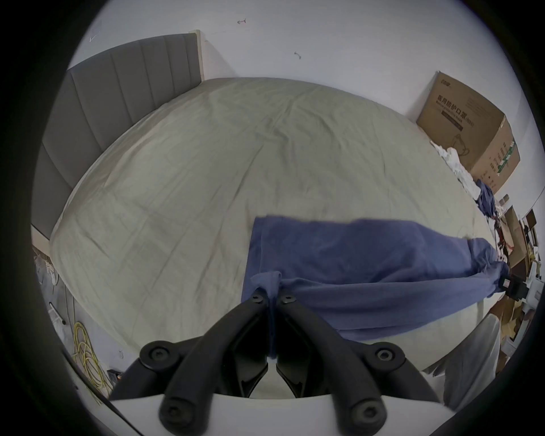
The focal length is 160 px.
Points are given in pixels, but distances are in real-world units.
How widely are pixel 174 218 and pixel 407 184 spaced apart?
44.3cm

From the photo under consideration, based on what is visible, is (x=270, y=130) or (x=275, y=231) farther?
(x=270, y=130)

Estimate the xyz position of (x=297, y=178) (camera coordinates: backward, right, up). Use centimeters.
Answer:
(-24.2, 3.7, 6.1)

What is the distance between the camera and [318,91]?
579mm

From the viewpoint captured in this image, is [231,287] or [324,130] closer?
[231,287]

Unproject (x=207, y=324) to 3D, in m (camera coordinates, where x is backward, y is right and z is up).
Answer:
(-0.129, -0.065, -0.106)

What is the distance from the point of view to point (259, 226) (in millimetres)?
193

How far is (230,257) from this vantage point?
171mm

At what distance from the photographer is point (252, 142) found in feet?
0.945

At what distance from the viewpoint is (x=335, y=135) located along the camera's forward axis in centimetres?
33.4

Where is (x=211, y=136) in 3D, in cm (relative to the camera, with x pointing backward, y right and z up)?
(-29.8, -13.1, 17.4)

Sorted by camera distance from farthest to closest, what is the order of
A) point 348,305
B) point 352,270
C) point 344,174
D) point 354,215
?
1. point 344,174
2. point 354,215
3. point 352,270
4. point 348,305

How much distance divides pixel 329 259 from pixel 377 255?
0.071m

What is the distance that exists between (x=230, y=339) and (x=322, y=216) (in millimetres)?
183

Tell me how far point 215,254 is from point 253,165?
15.4 cm

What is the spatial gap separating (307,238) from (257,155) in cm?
17.1

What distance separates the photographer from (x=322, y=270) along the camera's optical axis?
17.0 centimetres

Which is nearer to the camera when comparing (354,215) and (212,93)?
(354,215)

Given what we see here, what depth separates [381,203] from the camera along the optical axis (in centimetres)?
23.1

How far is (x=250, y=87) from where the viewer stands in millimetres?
547

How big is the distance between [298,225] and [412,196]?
0.273 metres

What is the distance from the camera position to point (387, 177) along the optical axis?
10.70 inches

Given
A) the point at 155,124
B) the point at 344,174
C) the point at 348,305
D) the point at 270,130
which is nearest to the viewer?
the point at 348,305
